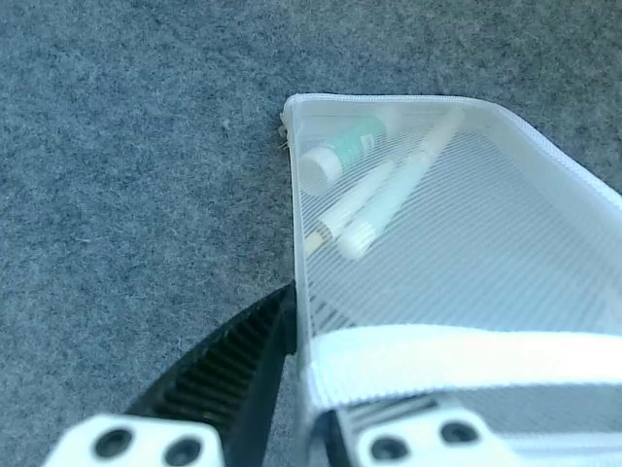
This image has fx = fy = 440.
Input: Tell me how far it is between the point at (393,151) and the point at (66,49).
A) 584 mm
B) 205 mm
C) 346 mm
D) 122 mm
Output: B
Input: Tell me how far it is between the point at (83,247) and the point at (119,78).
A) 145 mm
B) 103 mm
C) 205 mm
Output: B
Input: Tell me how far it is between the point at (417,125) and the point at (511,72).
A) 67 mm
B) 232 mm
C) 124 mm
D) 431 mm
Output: A
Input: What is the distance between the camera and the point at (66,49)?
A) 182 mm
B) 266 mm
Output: B
